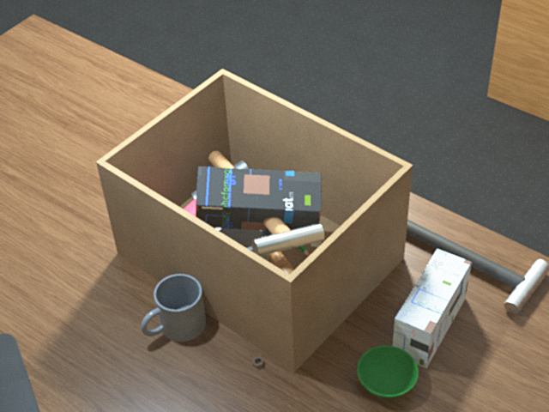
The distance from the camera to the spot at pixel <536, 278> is 5.2 ft.
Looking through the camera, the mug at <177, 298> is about 5.2 ft away.
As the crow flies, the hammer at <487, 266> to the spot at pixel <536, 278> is 0.3 ft.
